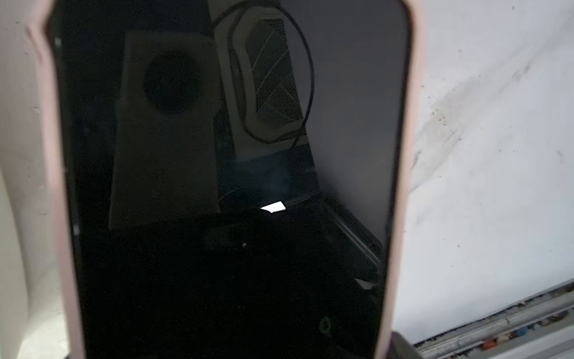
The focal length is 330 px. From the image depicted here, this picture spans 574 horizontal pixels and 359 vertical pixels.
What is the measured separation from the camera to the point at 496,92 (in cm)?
29.0

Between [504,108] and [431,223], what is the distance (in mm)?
103

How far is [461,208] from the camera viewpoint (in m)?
0.293

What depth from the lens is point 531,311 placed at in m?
0.324

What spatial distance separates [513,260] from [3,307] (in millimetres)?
364

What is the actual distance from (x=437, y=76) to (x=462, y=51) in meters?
0.027

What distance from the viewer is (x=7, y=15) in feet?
0.605

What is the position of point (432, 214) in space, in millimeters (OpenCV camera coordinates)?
(111, 25, 286)

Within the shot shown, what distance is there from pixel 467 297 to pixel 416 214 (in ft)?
0.271

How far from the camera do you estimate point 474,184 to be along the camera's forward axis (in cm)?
29.4

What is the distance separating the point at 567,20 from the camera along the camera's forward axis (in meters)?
0.302

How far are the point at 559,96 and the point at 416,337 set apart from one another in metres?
0.217

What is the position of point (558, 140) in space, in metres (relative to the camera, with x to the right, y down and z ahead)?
(0.219, -0.031, 0.311)

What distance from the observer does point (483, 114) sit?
0.289 metres

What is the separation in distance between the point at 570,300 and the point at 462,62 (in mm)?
215

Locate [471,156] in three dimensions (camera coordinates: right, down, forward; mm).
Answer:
(142, -18, 290)

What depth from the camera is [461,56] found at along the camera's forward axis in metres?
0.279

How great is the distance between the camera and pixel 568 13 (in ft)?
0.989
